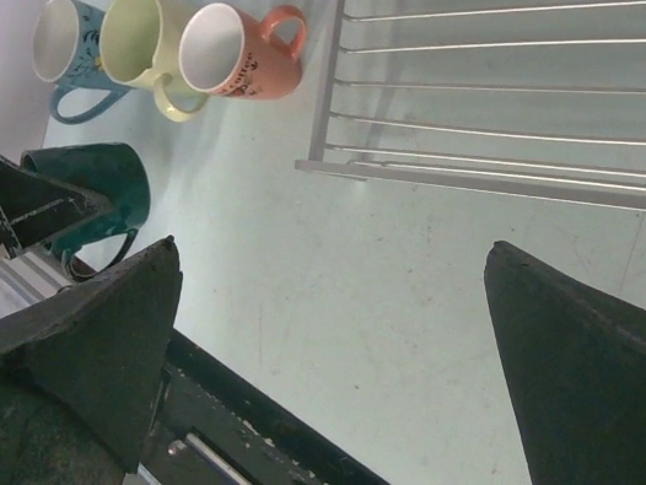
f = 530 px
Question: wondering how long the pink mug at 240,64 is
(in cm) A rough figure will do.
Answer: ~10 cm

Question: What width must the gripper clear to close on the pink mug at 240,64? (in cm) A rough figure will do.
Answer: ~6 cm

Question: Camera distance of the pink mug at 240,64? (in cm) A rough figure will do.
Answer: ~39 cm

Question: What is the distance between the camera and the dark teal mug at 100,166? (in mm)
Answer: ~448 mm

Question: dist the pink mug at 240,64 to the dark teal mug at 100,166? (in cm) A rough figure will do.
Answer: ~16 cm

